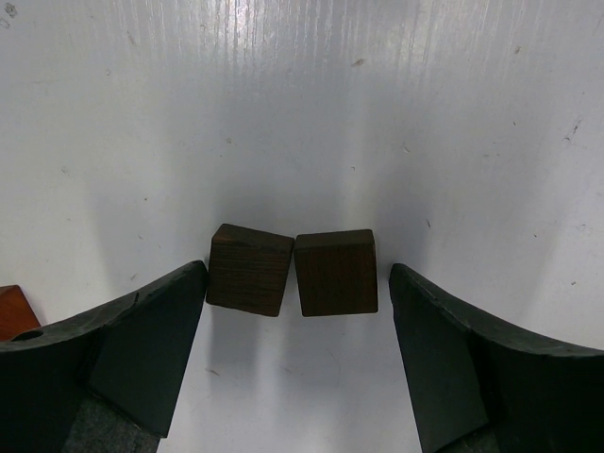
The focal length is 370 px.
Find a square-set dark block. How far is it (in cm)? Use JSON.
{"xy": [336, 271], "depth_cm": 13.6}
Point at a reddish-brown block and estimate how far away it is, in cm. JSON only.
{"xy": [17, 318], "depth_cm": 16.5}
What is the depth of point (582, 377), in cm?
4.6
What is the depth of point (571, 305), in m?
0.15
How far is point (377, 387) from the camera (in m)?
0.17
